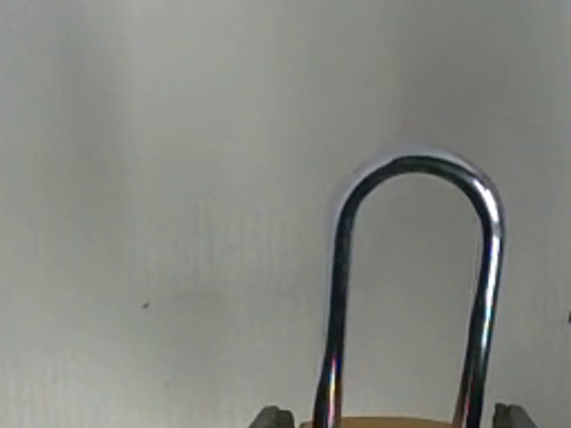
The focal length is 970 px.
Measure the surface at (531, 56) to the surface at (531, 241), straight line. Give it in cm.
6.3 cm.

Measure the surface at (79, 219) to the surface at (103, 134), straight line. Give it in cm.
2.6 cm.

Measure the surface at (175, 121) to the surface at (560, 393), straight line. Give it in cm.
16.4 cm.

